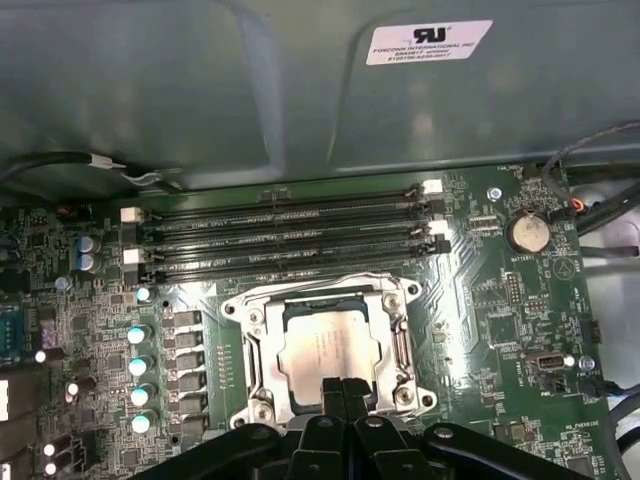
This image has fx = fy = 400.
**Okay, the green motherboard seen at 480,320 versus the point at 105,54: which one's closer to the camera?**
The point at 105,54.

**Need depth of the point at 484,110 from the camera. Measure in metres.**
0.153 m.

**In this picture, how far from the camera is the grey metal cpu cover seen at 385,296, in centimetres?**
20.0 cm.

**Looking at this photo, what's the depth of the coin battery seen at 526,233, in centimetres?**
20.8 cm.

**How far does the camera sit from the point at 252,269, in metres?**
0.203 m.

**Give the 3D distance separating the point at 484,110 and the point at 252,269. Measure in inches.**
5.0 in.

